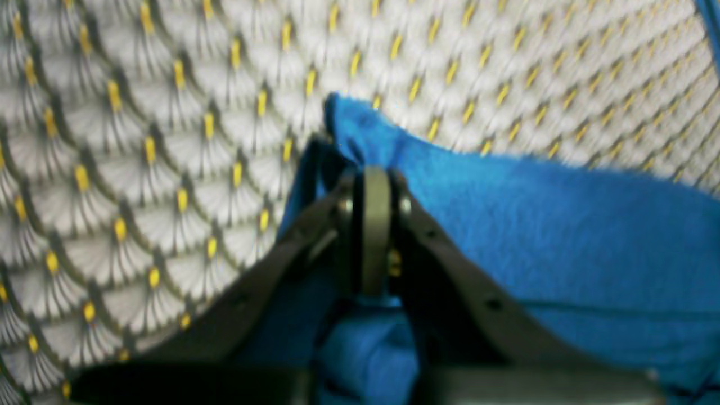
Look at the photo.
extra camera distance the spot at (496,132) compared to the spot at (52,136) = 7.3 cm
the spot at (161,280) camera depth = 15.0 cm
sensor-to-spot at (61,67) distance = 13.7 cm
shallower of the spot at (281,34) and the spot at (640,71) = The spot at (281,34)
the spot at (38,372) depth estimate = 13.5 cm
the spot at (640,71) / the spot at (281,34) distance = 28.6 cm
